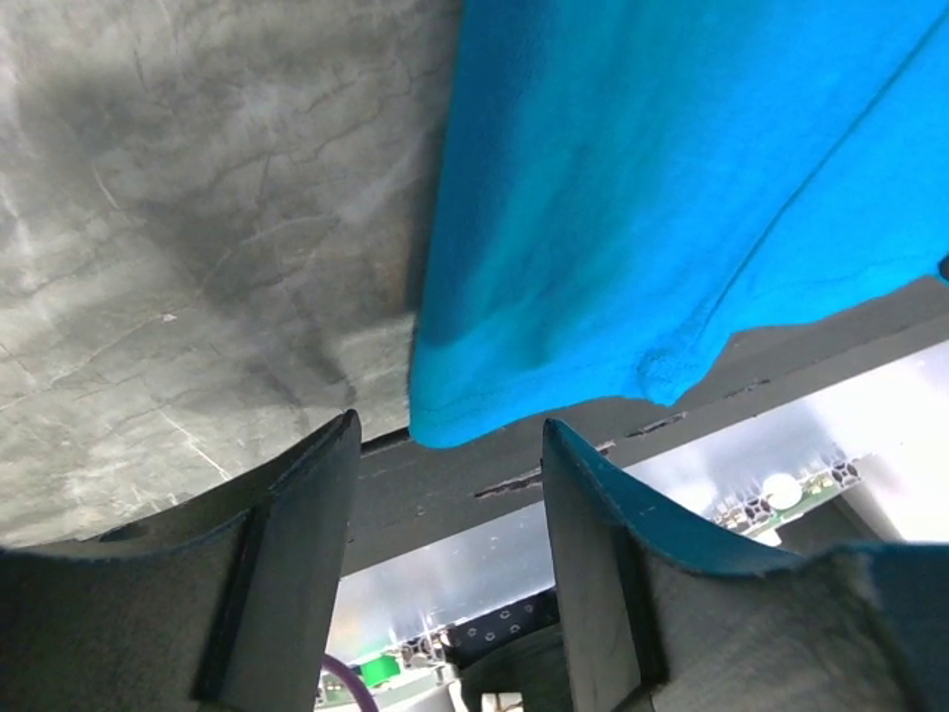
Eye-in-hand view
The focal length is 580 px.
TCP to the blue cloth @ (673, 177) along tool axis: 2 cm
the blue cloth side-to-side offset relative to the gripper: right by 5 cm
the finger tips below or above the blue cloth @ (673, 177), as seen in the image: below
